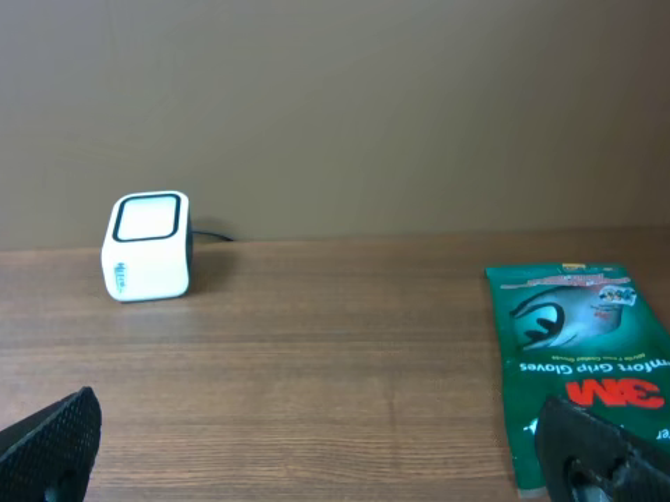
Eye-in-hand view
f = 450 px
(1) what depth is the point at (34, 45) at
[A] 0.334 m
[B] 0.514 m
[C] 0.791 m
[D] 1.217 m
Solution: [B]
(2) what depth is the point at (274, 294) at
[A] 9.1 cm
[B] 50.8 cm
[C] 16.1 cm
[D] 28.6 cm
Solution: [B]
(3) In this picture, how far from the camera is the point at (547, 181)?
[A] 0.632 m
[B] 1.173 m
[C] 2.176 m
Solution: [A]
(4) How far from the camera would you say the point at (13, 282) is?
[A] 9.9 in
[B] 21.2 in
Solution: [B]
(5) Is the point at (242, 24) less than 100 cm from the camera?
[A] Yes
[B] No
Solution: [A]
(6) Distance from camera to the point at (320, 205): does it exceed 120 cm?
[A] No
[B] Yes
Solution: [A]
